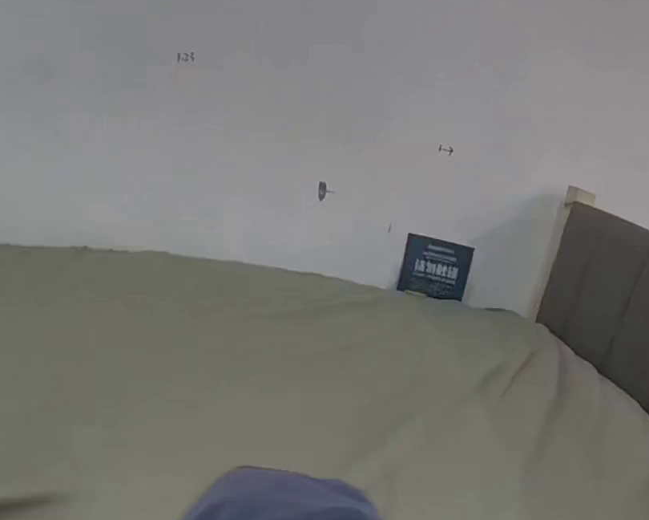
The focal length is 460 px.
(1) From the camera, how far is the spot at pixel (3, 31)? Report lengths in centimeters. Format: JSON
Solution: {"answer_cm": 92.1}
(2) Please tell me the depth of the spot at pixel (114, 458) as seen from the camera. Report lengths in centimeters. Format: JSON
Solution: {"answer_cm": 35.7}
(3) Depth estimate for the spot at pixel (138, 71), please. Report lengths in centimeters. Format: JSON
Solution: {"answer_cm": 99.6}
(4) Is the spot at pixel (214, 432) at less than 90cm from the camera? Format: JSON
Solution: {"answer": true}
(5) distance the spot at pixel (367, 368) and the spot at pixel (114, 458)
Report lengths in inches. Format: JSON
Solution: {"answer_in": 15.0}
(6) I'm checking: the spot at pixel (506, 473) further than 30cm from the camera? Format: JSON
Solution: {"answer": true}
